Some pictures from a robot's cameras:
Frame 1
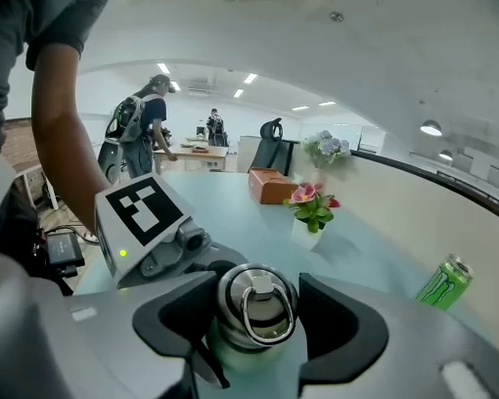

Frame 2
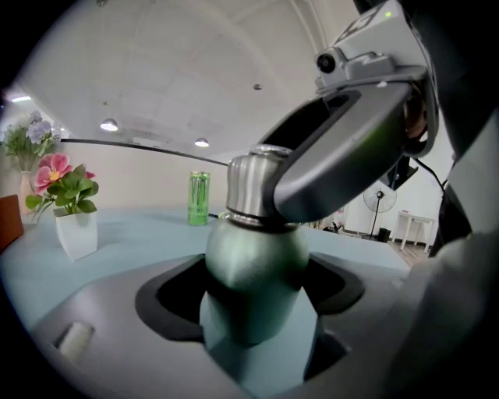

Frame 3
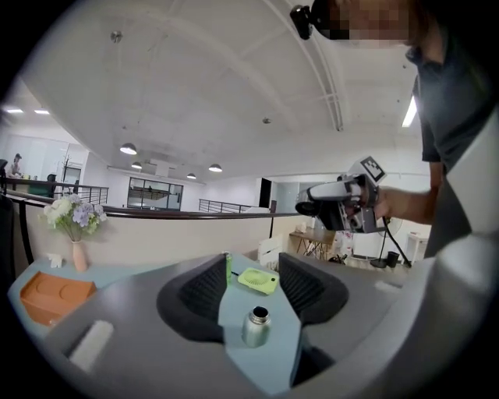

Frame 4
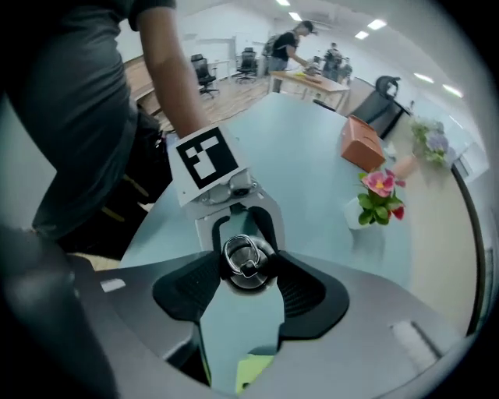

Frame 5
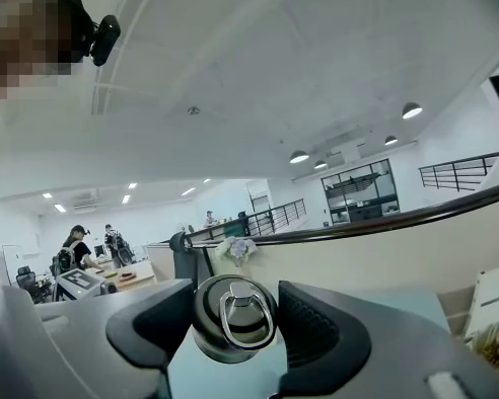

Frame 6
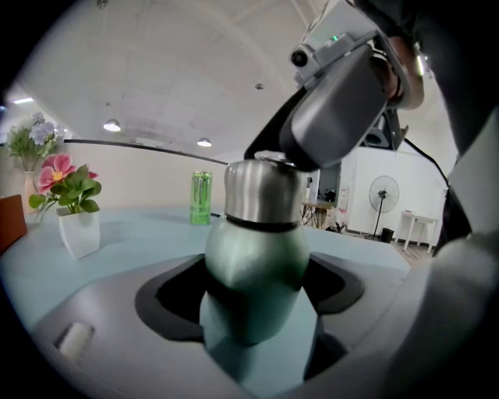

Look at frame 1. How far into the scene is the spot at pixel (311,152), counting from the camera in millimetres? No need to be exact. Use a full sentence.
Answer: The z-distance from the camera to the spot at pixel (311,152) is 672 millimetres.
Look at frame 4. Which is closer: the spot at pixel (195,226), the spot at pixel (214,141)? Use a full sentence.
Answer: Of the spot at pixel (195,226) and the spot at pixel (214,141), nearest the camera position is the spot at pixel (214,141).
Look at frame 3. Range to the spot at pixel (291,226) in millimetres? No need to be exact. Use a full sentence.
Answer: From where the picture was taken, the spot at pixel (291,226) is about 1611 millimetres away.
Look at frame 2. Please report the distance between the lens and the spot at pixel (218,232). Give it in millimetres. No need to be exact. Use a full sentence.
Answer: The distance from the camera to the spot at pixel (218,232) is 83 millimetres.
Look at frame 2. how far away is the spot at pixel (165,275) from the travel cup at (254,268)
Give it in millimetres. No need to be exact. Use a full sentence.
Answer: The estimated distance from the spot at pixel (165,275) to the travel cup at (254,268) is 57 millimetres.
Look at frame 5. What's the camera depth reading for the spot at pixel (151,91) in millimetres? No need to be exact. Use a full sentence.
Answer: From the lens, the spot at pixel (151,91) is about 1963 millimetres away.
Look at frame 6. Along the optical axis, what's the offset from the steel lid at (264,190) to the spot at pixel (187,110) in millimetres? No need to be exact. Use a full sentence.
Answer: Seen from the camera, the spot at pixel (187,110) lies further off than the steel lid at (264,190) by about 3033 millimetres.
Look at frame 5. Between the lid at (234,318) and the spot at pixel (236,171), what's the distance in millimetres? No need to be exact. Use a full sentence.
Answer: Measured point to point, the lid at (234,318) and the spot at pixel (236,171) are 4125 millimetres apart.
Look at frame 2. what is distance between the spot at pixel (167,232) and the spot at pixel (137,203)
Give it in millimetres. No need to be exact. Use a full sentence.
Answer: The real-world distance between the spot at pixel (167,232) and the spot at pixel (137,203) is approximately 327 millimetres.
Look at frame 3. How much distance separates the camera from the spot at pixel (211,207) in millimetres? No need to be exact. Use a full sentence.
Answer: Seen from the camera, the spot at pixel (211,207) lies at a depth of 5428 millimetres.
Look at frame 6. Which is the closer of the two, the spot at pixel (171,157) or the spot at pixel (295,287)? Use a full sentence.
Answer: In the comparison between the spot at pixel (171,157) and the spot at pixel (295,287), the closer to the camera is the spot at pixel (295,287).
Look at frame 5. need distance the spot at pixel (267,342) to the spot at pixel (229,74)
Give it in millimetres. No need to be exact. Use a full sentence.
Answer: Measured point to point, the spot at pixel (267,342) and the spot at pixel (229,74) are 3133 millimetres apart.
